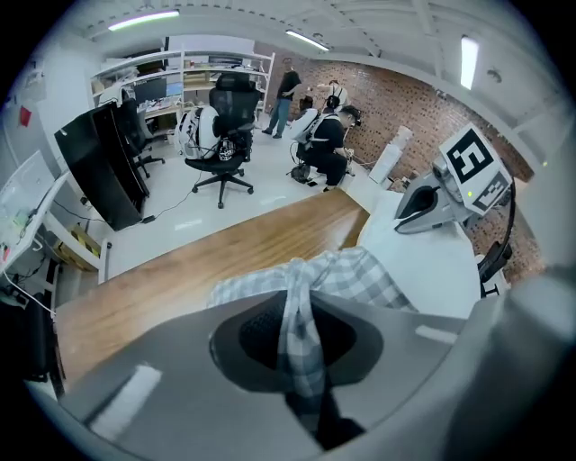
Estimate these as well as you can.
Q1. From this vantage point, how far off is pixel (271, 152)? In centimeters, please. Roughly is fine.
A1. 207 cm

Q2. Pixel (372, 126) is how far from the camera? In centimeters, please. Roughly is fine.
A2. 228 cm

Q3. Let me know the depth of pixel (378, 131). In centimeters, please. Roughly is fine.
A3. 224 cm

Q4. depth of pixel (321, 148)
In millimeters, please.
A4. 1302 mm

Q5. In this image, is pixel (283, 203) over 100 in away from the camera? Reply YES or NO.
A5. NO

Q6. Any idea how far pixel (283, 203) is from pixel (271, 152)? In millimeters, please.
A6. 1224 mm

